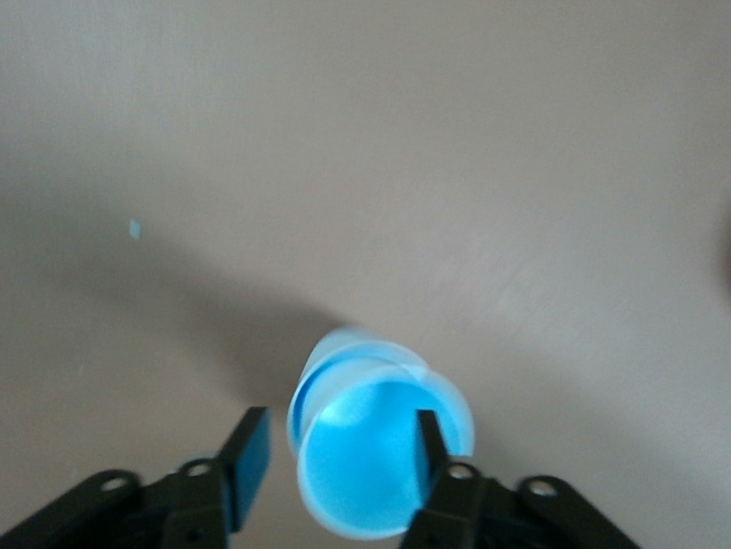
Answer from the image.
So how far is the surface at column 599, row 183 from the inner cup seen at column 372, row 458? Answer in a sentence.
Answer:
The Euclidean distance from the surface at column 599, row 183 to the inner cup seen at column 372, row 458 measures 23.8 centimetres.
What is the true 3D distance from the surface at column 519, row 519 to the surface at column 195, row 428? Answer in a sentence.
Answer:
Measured point to point, the surface at column 519, row 519 and the surface at column 195, row 428 are 24.0 centimetres apart.
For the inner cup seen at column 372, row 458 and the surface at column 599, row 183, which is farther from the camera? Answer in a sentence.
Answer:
Of the inner cup seen at column 372, row 458 and the surface at column 599, row 183, the more remote from the camera is the surface at column 599, row 183.
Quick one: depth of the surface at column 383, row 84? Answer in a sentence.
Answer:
The z-distance from the camera to the surface at column 383, row 84 is 27.9 centimetres.
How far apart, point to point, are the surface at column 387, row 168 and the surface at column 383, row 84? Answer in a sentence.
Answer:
The straight-line distance between the surface at column 387, row 168 and the surface at column 383, row 84 is 5.3 centimetres.
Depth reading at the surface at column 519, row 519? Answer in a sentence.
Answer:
The z-distance from the camera to the surface at column 519, row 519 is 10.3 centimetres.
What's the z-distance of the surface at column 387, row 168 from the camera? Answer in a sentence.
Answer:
The estimated depth of the surface at column 387, row 168 from the camera is 28.6 centimetres.
